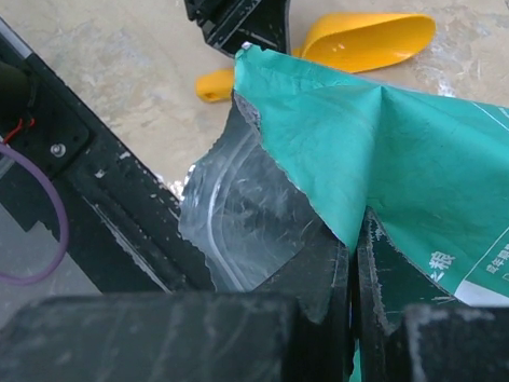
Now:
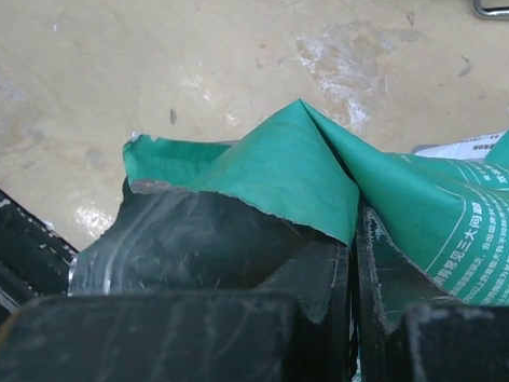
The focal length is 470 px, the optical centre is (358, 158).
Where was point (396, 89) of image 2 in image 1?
[488, 73]
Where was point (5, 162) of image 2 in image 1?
[129, 119]
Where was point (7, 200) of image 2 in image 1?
[127, 152]
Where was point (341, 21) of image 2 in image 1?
[438, 4]
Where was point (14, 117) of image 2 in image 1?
[138, 80]
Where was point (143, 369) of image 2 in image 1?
on the gripper
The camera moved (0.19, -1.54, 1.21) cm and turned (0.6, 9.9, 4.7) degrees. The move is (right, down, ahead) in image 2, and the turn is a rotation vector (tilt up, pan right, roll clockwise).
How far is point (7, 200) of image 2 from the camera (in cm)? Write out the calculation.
In image 1: (127, 152)
Lens distortion: too large to triangulate
Estimated depth ≈ 40.9 cm
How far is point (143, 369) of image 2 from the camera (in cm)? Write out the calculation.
In image 1: it moves with the camera, so can't triangulate
Estimated depth ≈ 3.1 cm
